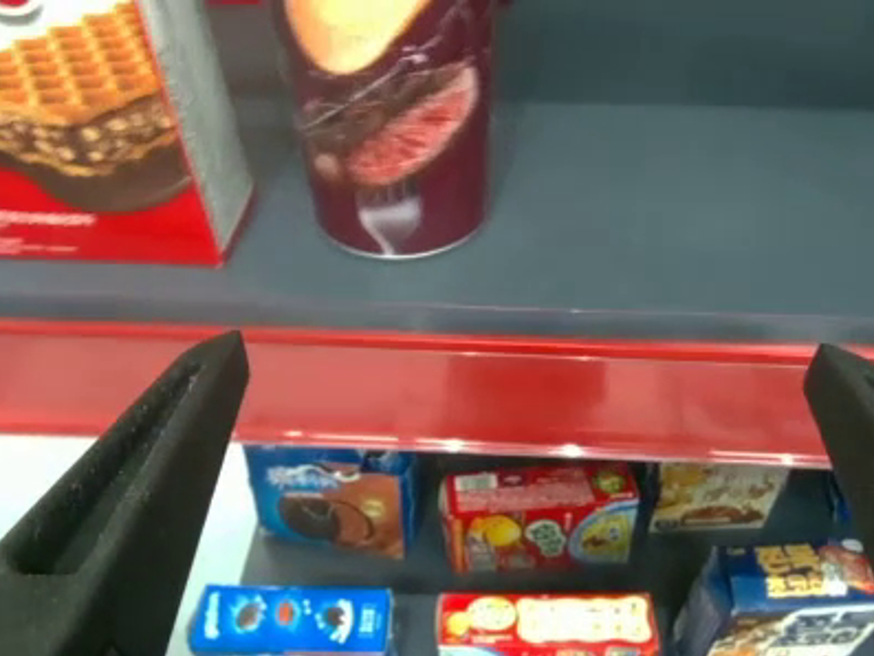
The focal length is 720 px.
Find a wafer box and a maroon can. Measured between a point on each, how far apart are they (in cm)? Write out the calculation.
Wafer box: pixel (53, 111), depth ≈ 20.7 cm
Maroon can: pixel (392, 122), depth ≈ 21.3 cm
Difference across the image ≈ 9.8 cm
Depth difference = 21.3 − 20.7 = 0.6 cm
Straight-line distance = √(difference across the image² + depth difference²) = √(9.8² + 0.6²) = 9.8 cm
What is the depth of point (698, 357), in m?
0.23
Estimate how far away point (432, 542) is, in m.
0.62
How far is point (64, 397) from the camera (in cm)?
24.3
